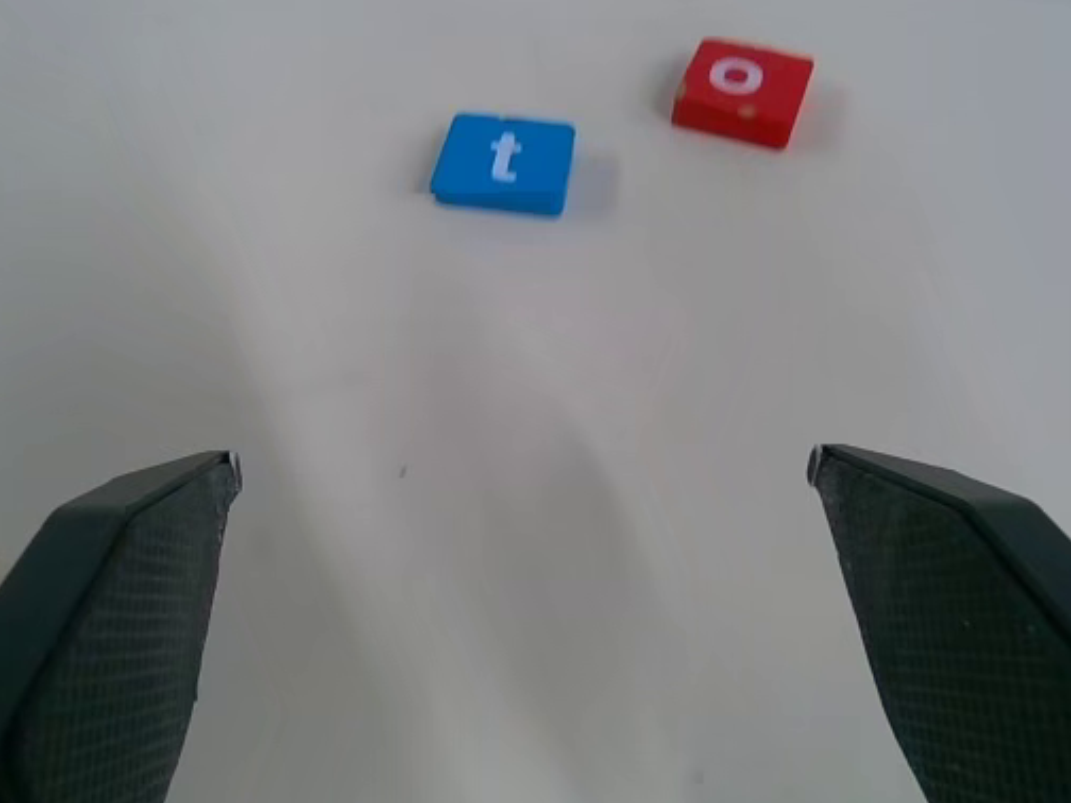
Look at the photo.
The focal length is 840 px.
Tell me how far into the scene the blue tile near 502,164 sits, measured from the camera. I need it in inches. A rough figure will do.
8
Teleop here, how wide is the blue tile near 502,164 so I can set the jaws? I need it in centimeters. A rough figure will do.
3
